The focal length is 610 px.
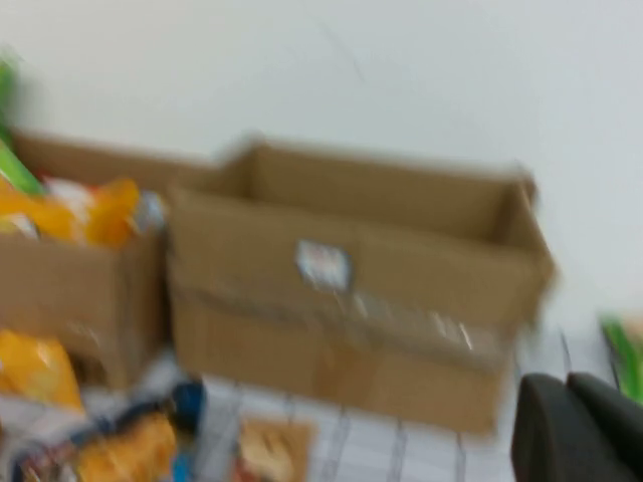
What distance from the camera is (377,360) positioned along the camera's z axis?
0.469 meters

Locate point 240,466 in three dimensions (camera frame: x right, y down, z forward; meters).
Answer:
(-0.056, 0.152, 0.438)

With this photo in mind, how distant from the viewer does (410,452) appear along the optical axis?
0.481 metres

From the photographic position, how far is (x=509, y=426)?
0.515 m

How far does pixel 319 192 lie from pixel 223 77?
0.144 m

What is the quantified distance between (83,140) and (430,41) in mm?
370

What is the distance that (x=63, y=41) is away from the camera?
1.989 feet

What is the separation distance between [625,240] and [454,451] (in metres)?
0.270

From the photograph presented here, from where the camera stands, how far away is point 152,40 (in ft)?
1.931

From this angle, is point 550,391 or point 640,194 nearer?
point 550,391

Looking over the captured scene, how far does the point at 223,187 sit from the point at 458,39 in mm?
243

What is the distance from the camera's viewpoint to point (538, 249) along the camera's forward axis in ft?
1.404

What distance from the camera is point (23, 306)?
0.471m

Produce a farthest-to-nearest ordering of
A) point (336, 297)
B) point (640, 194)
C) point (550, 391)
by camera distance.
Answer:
point (640, 194), point (336, 297), point (550, 391)

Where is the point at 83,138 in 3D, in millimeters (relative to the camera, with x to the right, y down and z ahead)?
(-249, -123, 649)

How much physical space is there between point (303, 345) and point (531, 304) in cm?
17.4

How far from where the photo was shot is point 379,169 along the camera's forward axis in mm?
584

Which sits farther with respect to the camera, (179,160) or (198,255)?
(179,160)

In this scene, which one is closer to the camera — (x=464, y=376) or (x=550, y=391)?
(x=550, y=391)

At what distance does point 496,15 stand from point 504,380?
0.303m

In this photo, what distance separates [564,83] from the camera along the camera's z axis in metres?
0.533

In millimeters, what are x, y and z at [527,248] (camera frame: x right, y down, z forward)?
(154, -4, 453)

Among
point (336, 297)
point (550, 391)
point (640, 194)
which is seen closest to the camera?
point (550, 391)
